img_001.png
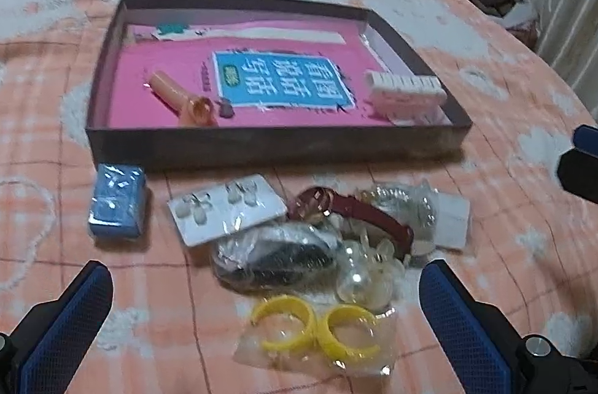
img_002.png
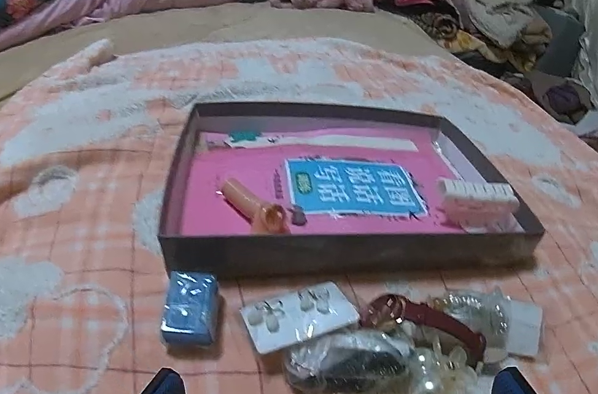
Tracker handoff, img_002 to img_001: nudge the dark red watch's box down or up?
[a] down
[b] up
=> [b]
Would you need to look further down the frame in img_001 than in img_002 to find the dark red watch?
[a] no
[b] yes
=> [a]
